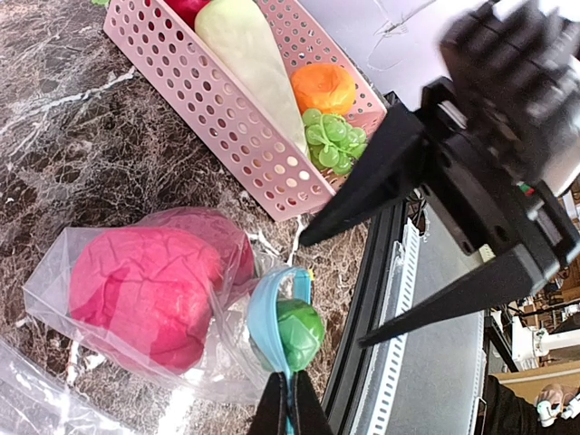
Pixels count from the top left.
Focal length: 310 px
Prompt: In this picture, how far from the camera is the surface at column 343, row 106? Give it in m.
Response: 0.331 metres

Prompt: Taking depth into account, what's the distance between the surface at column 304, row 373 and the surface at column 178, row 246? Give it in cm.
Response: 6.6 centimetres

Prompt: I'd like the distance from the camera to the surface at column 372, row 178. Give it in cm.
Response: 12.9 centimetres

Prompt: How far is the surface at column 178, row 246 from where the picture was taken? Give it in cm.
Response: 11.5 centimetres

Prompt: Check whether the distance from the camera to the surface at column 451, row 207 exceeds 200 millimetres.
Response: no

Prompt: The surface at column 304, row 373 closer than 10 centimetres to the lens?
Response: yes

